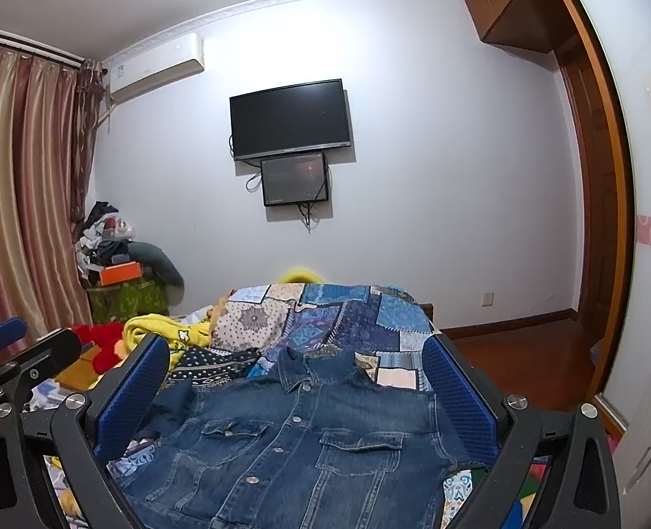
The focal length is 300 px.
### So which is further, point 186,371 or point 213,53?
I think point 213,53.

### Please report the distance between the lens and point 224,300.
Depth: 3.4 ft.

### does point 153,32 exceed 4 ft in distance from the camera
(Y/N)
Y

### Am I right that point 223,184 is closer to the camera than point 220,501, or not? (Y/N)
N

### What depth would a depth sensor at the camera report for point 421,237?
That's 5.8 ft.

